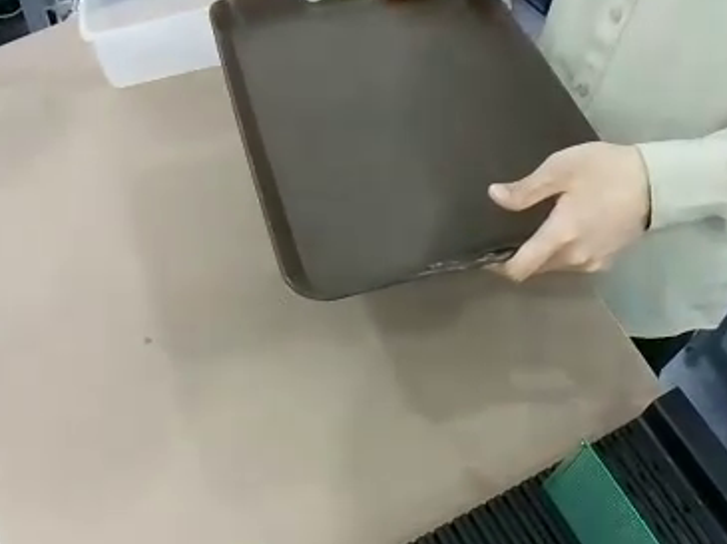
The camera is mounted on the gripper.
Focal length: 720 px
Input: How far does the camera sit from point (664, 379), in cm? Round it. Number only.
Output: 158
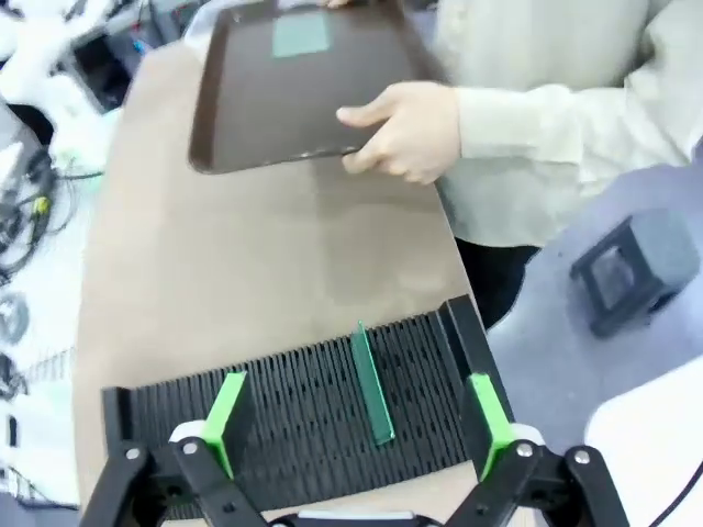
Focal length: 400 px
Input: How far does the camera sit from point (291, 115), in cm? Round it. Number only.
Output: 43
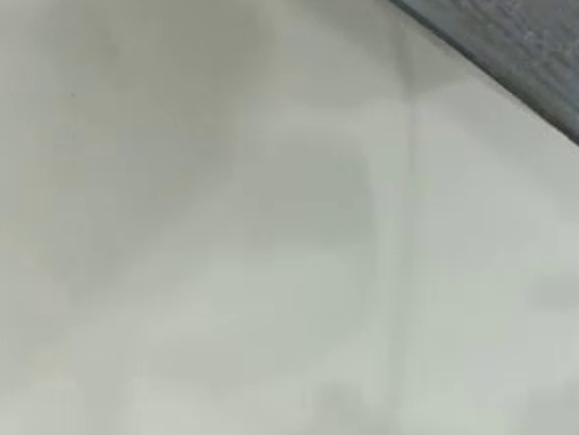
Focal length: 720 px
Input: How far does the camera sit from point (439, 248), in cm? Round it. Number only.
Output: 29
